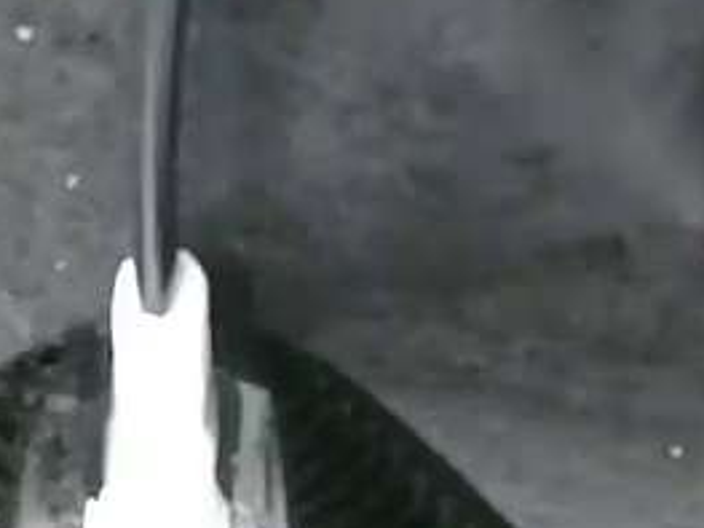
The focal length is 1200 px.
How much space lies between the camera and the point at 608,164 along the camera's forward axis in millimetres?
85

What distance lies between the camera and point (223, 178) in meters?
0.100

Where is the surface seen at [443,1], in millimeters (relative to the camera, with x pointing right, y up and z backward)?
(6, 17, -76)

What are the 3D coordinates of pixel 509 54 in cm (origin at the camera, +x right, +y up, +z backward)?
(1.0, 1.4, -7.9)

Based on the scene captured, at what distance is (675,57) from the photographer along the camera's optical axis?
2.98 inches

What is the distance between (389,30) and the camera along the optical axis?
0.080m

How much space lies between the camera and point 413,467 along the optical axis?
0.108m

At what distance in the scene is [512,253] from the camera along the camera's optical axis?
9.7 centimetres

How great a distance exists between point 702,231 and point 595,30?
0.069ft

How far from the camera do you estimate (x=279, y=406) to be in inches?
4.60

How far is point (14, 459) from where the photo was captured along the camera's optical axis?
107mm

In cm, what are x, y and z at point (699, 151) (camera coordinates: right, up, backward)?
(2.3, 0.8, -8.2)

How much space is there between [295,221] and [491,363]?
0.023 m

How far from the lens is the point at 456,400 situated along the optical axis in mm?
119

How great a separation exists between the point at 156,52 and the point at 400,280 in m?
0.032

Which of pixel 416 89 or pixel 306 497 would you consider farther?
pixel 306 497

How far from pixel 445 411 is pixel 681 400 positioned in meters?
0.024

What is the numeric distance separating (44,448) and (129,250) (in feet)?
0.066
